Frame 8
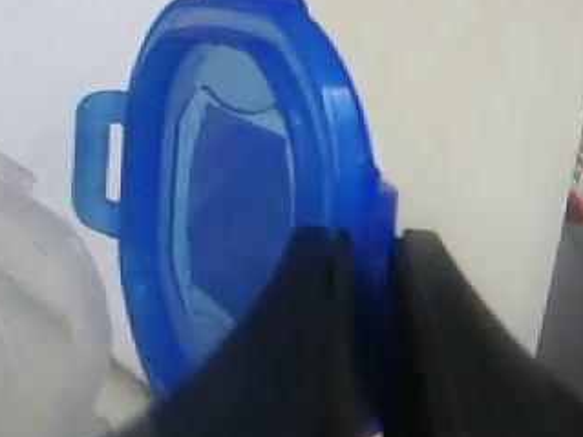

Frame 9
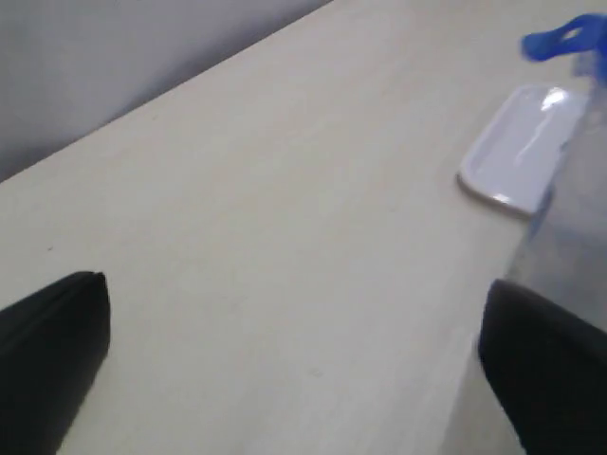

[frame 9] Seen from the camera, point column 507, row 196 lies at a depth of 35.5 cm.
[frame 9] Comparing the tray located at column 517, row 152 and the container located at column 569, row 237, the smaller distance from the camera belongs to the container.
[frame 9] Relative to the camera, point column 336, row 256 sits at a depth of 31.1 cm.
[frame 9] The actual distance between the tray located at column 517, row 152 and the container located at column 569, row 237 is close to 23.9 cm.
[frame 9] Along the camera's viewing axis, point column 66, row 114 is 42.7 cm out.
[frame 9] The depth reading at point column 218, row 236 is 32.1 cm.
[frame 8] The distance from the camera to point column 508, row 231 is 56.8 cm.
